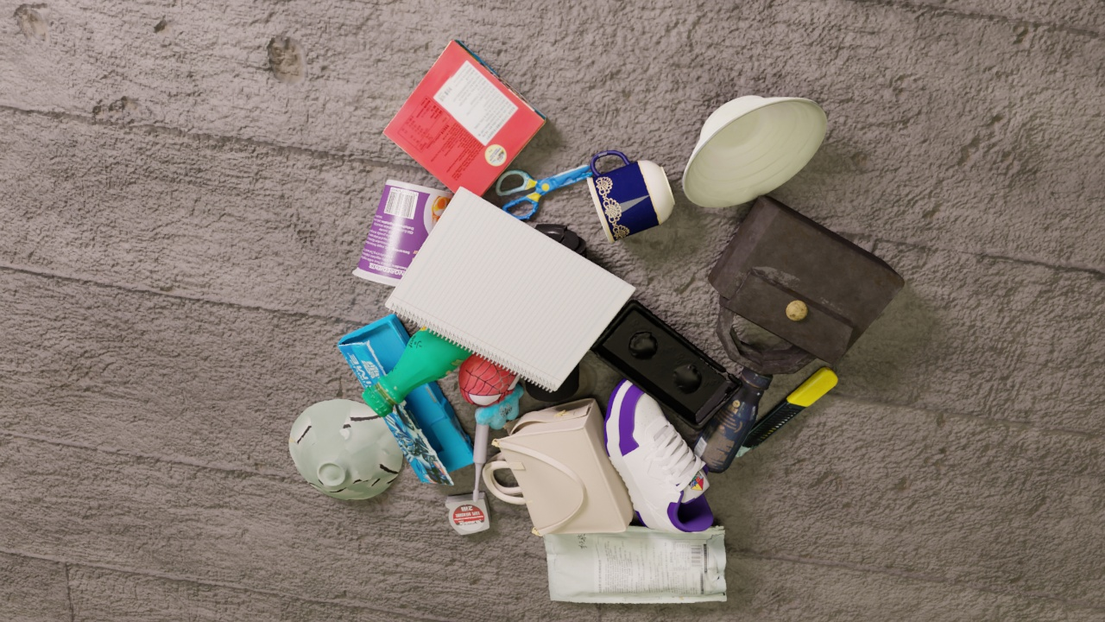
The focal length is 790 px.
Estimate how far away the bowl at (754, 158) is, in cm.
92.2
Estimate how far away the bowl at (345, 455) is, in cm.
114.2
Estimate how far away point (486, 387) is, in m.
1.033
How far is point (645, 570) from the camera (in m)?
1.159
